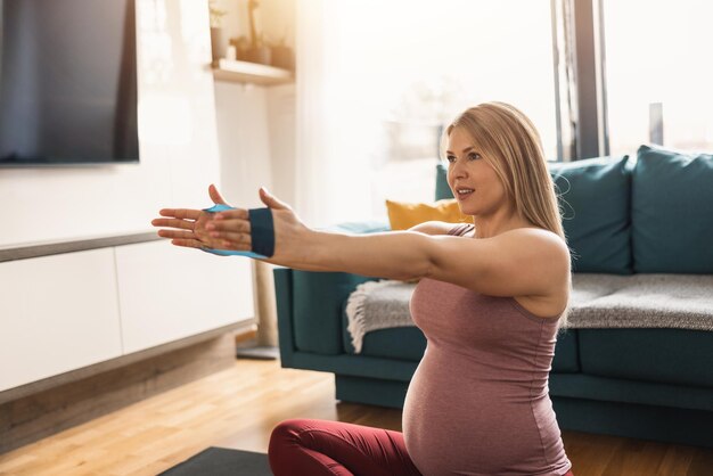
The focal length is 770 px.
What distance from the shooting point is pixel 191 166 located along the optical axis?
360 cm

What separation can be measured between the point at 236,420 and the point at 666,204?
1.80 meters

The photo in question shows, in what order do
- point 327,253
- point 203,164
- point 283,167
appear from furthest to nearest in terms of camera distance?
point 283,167 → point 203,164 → point 327,253

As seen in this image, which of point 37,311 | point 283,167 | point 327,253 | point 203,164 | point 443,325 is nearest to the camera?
point 327,253

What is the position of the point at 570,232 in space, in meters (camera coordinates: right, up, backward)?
(0.84, 0.02, -3.04)

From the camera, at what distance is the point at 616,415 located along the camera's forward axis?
247cm

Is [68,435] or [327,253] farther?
[68,435]

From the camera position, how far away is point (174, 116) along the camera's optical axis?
11.5 ft

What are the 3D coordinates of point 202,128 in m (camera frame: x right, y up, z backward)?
(-0.73, 0.52, -3.64)

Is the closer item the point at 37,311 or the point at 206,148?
the point at 37,311

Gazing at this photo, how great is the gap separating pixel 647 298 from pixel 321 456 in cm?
136

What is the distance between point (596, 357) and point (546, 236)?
48.4 inches

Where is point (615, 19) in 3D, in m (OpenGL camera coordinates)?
(1.25, 1.05, -3.74)

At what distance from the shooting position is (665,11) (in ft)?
11.9

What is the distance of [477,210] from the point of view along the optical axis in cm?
142

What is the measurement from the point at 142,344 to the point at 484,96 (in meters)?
2.16

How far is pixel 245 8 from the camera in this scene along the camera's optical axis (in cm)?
440

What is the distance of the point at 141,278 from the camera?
3.16 meters

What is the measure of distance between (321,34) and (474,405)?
3136 millimetres

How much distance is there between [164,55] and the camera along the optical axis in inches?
136

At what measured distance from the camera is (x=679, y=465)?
226cm

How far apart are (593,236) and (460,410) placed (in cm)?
183

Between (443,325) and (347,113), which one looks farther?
(347,113)
